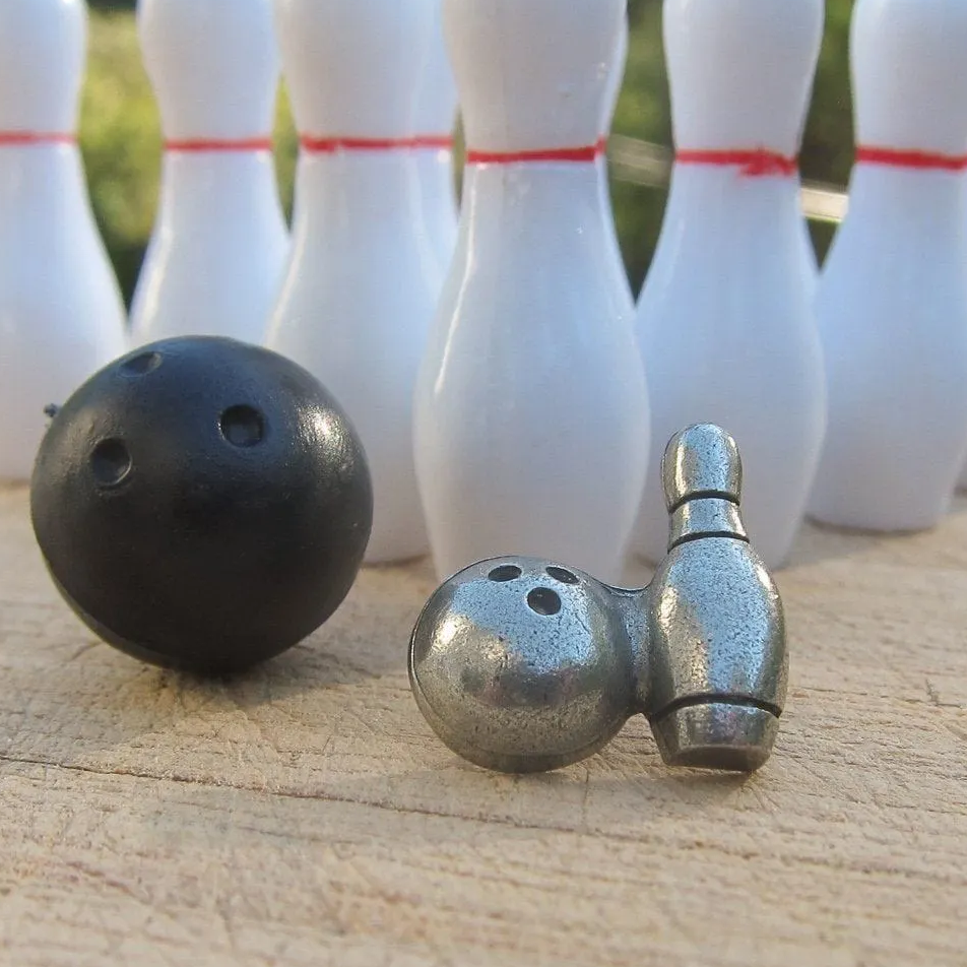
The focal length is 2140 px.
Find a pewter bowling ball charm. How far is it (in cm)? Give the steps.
Pixel: (615, 645)
Opposite edges: (418, 707), (776, 587)
Apparent span = sqrt((776 - 418)**2 + (707 - 587)**2) = 378 px
Real span ~ 1.9 cm
Distance from the camera = focal length * real span / apparent span = 2140 * 1.9 / 378 = 10.8 cm
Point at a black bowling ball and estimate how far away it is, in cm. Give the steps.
Pixel: (202, 502)
Opposite edges: (36, 456), (365, 548)
Apparent span = sqrt((365 - 36)**2 + (548 - 456)**2) = 342 px
Real span ~ 1.9 cm
Distance from the camera = focal length * real span / apparent span = 2140 * 1.9 / 342 = 11.9 cm
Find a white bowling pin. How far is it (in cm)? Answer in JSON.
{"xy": [531, 258], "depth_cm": 13.1}
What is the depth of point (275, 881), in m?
0.099
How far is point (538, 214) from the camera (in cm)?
13.1
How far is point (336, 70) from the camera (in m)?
0.141
